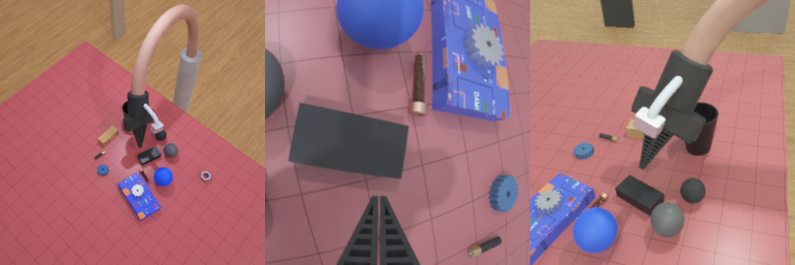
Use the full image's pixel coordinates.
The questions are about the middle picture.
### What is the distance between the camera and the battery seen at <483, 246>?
~19.0 centimetres

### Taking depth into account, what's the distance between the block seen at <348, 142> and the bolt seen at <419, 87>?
~7.4 centimetres

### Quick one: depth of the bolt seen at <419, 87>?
~17.1 centimetres

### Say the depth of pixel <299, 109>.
~12.5 centimetres

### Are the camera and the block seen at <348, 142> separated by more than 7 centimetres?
yes

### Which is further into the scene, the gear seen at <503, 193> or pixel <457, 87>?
the gear seen at <503, 193>

